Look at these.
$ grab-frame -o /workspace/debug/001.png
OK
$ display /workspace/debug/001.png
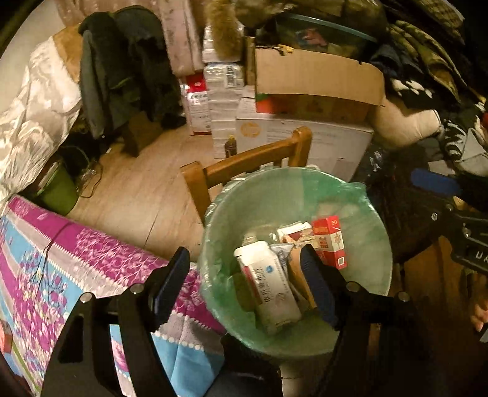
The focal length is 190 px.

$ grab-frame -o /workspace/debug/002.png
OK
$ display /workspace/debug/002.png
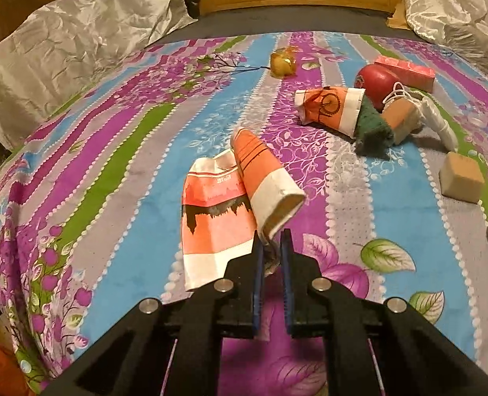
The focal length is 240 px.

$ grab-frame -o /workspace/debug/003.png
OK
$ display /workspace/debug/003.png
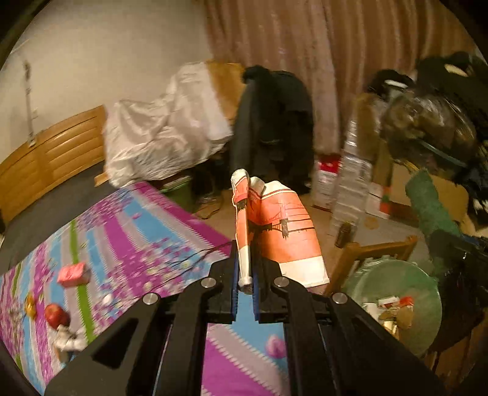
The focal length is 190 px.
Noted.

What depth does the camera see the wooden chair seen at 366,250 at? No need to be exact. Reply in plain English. The wooden chair seen at 366,250 sits 38cm from the camera.
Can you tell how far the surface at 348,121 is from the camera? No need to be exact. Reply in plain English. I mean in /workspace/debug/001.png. The camera sees the surface at 348,121 at a depth of 56cm.
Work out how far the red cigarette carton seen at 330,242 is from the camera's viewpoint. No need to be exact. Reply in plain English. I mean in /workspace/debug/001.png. Relative to the camera, the red cigarette carton seen at 330,242 sits at a depth of 28cm.
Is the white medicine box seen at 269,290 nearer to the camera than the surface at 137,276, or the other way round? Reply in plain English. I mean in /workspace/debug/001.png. Out of the surface at 137,276 and the white medicine box seen at 269,290, closest to the camera is the surface at 137,276.
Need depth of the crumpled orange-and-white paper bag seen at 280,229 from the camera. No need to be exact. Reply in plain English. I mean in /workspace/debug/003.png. The crumpled orange-and-white paper bag seen at 280,229 has a depth from the camera of 13cm.
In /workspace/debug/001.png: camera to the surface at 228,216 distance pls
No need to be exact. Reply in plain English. Looking through the camera, the surface at 228,216 is about 26cm away.
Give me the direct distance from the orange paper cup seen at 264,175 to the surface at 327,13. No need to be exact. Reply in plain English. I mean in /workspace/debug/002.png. Measured point to point, the orange paper cup seen at 264,175 and the surface at 327,13 are 136cm apart.
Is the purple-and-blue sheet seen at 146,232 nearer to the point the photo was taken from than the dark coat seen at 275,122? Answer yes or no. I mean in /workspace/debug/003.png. yes
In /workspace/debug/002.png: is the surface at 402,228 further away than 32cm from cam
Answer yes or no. no
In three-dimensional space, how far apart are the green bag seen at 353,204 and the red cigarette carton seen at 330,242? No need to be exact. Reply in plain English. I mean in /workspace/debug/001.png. Straight-line distance, the green bag seen at 353,204 to the red cigarette carton seen at 330,242: 7cm.
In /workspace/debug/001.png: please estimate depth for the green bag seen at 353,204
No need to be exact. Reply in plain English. Relative to the camera, the green bag seen at 353,204 sits at a depth of 26cm.
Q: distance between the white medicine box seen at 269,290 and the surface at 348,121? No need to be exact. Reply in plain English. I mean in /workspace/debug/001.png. A string stretched from the white medicine box seen at 269,290 to the surface at 348,121 would measure 61cm.
